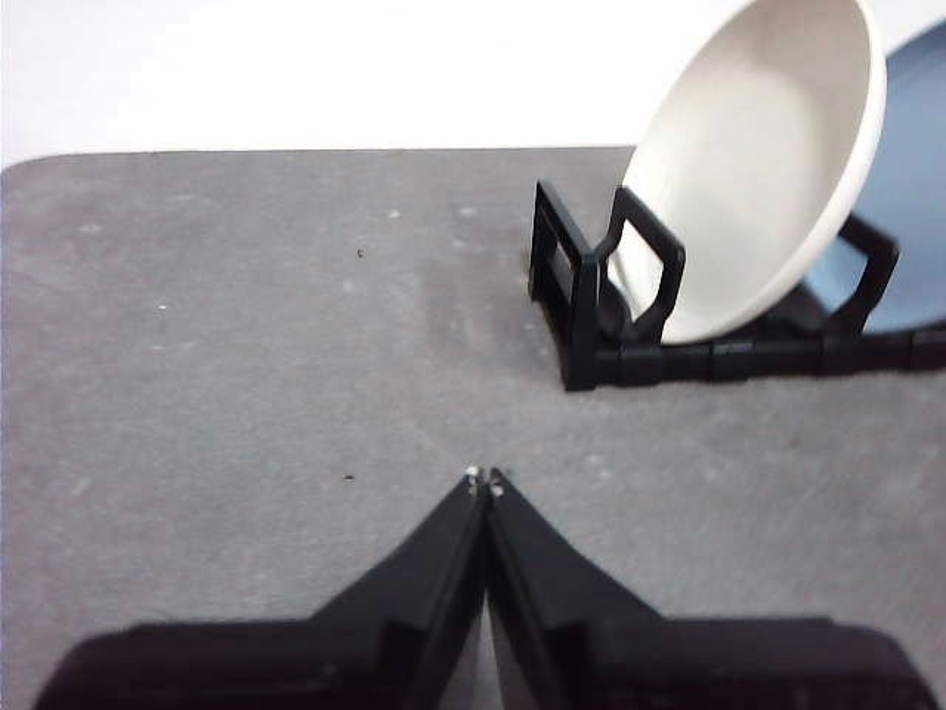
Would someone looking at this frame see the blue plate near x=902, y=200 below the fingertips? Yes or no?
No
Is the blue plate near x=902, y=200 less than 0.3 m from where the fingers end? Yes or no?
No
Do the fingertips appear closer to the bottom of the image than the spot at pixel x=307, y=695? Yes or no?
No
